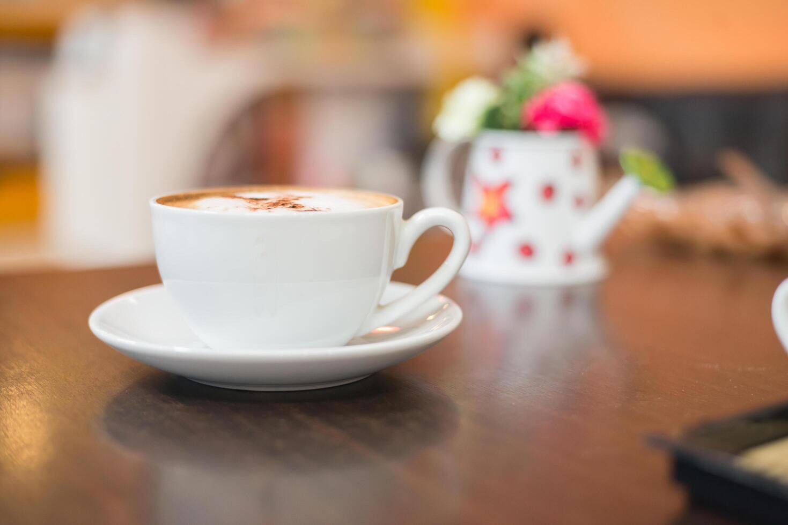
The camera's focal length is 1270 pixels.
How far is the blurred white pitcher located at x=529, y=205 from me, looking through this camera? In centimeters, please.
75.5 cm.
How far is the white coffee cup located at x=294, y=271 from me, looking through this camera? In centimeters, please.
47.7 cm.
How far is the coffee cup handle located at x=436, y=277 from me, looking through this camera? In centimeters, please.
51.9 cm.
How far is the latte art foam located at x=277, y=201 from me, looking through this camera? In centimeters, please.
50.8 cm.
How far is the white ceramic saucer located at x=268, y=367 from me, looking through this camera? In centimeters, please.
45.6 cm.
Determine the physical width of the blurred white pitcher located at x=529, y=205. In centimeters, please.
11.6 cm.
